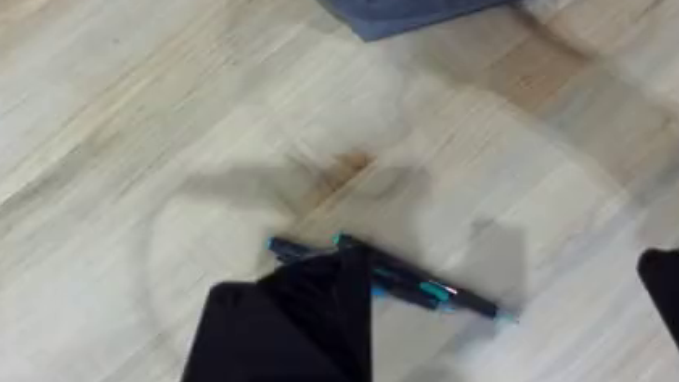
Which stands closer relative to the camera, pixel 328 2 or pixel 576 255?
pixel 328 2

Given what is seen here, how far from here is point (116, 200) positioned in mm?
419

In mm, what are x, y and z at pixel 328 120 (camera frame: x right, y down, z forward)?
(-8, -51, 430)

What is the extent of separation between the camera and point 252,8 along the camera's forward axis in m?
0.432

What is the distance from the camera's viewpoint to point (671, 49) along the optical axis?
447mm

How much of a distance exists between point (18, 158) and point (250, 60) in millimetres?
172

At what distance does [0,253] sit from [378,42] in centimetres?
30.1

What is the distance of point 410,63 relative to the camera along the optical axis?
1.429 feet

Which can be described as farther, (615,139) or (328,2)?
(615,139)

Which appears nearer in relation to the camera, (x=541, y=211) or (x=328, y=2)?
(x=328, y=2)

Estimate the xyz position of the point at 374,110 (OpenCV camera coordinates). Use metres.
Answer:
(0.026, -0.059, 0.432)

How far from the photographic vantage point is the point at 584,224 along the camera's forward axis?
435mm

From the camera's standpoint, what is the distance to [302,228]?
0.424 metres

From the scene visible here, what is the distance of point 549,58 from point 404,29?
115 mm

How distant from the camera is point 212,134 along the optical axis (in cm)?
42.5

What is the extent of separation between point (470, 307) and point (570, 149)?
14.2 cm

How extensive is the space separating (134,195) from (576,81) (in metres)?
0.335

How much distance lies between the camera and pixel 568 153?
1.435 ft

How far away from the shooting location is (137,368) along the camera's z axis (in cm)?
41.2

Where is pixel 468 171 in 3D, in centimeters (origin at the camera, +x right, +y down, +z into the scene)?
(9.6, -1.4, 43.3)

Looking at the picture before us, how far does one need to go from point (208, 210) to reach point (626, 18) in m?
0.347
